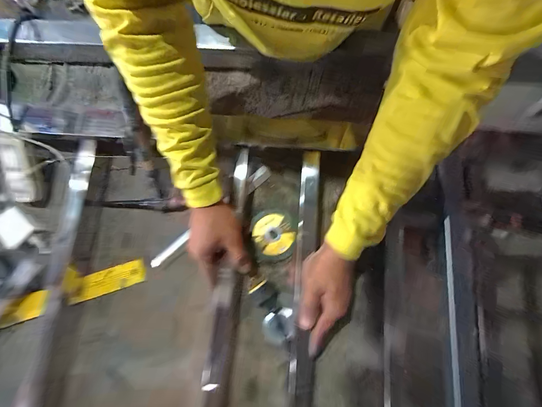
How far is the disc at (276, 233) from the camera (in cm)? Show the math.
Endpoints: (273, 209), (273, 263)
Real size: about 9.3 cm
Apparent size = 263 - 209 = 54 px
Focal length: about 240 px
Depth = focal length * real size / apparent size = 240 * 9.3 / 54 = 41.3 cm
